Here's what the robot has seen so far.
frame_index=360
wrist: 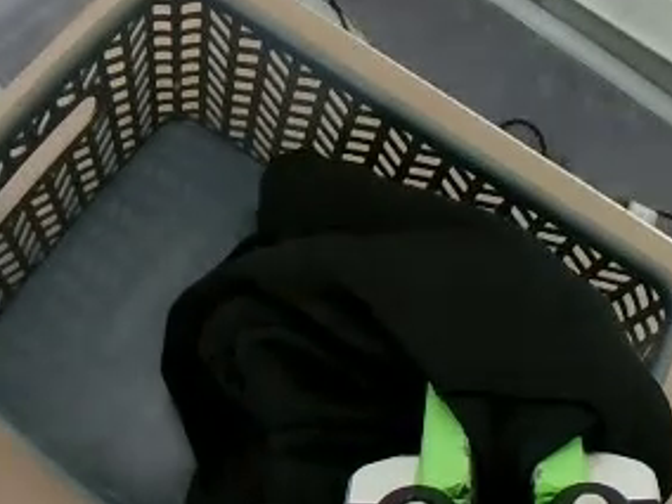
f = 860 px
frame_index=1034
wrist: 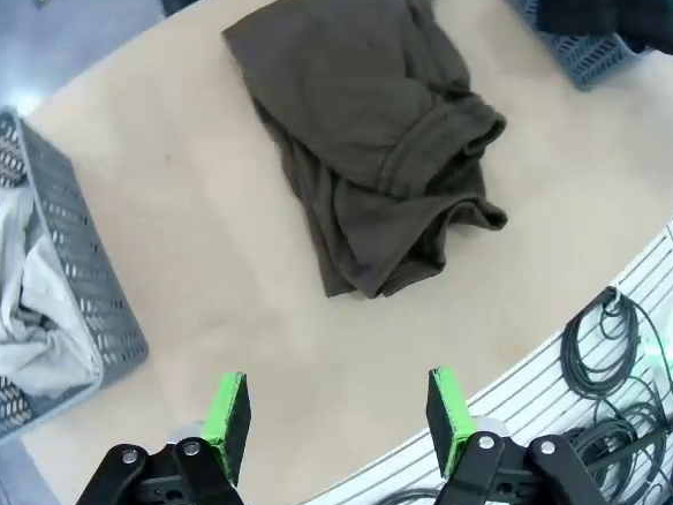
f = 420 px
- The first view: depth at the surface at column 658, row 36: 160.4 centimetres
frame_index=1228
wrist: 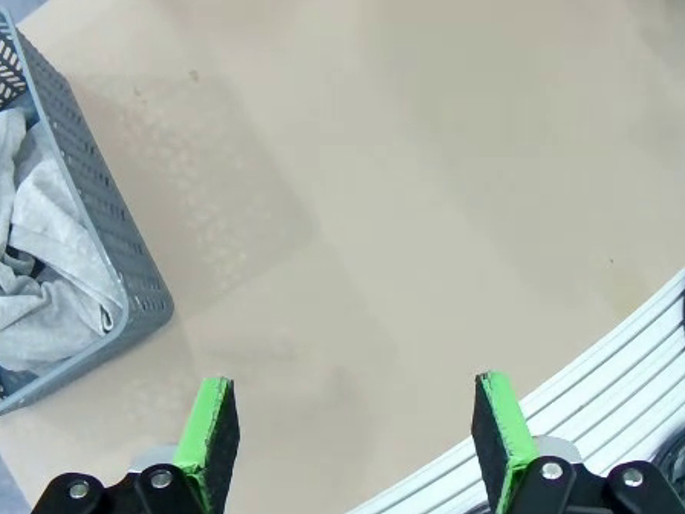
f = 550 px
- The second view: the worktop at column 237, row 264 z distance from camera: 43.4 centimetres
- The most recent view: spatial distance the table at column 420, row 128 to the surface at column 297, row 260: 16.0 centimetres
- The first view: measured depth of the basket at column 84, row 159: 43.8 centimetres
